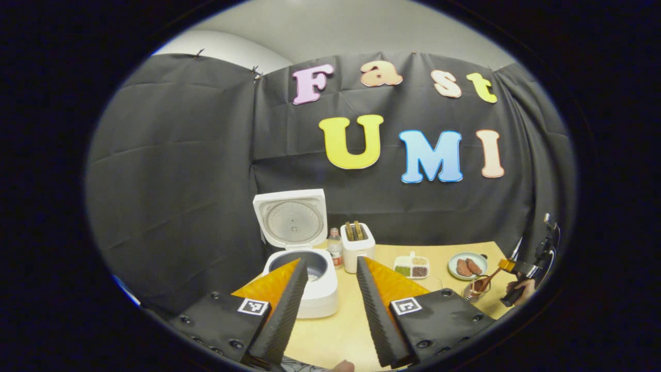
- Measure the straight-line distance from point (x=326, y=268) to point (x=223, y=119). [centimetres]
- 119.7 centimetres
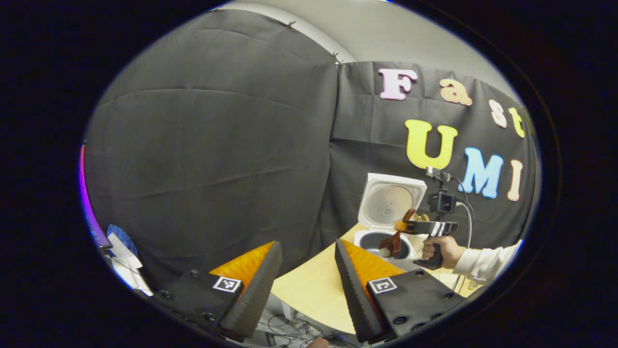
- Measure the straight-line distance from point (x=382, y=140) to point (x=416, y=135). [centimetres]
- 26.6 centimetres
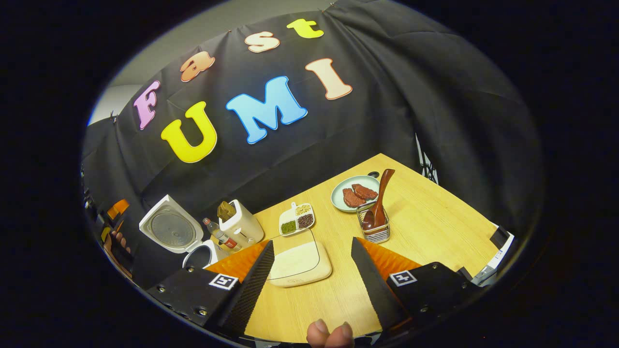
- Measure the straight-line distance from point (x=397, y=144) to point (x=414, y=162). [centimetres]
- 17.2 centimetres
